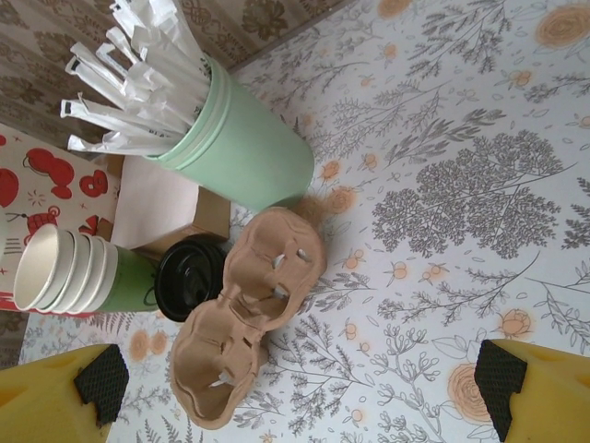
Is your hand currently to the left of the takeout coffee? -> nope
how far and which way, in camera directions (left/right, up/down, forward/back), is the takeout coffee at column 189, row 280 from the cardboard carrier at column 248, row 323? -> 3.2 inches to the left / 1.0 inches up / 3.4 inches forward
